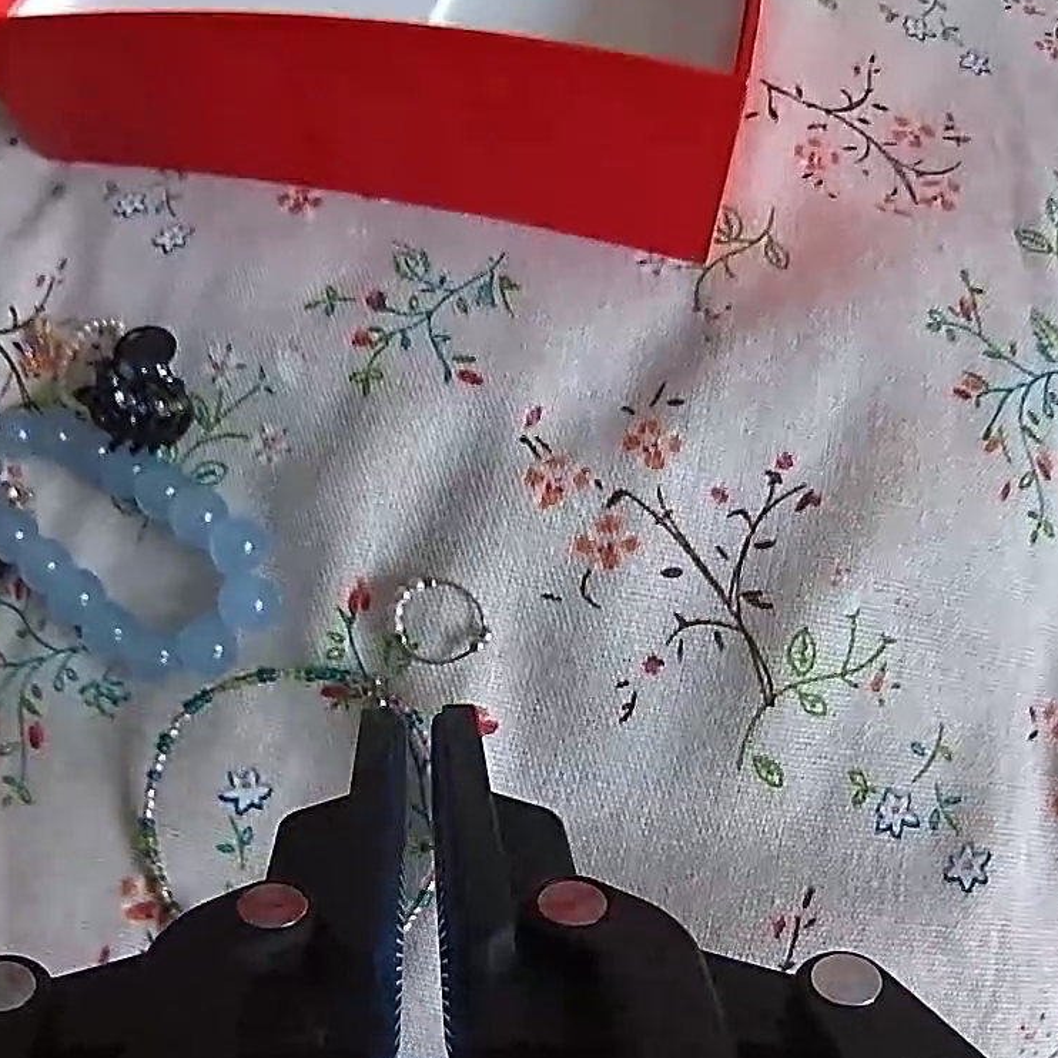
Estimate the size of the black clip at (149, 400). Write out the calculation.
Real size ≈ 2.4 cm
Endpoints: (111, 348), (179, 440)
Size in pixels = √((179 − 111)² + (440 − 348)²) = 114 px
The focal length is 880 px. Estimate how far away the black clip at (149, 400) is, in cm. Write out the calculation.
Depth = focal length × real size ÷ size in pixels = 880 × 2.4 ÷ 114 = 18.5 cm
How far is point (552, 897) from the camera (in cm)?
7.8
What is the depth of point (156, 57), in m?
0.162
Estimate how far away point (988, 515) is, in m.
0.147
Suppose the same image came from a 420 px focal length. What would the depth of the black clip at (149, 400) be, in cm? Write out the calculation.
Depth = focal length × real size ÷ size in pixels = 420 × 2.4 ÷ 114 = 8.8 cm
